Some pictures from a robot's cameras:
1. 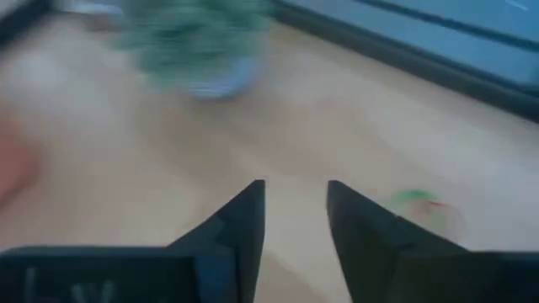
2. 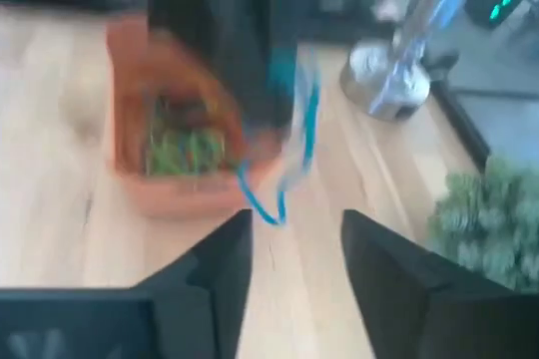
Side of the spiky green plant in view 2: right.
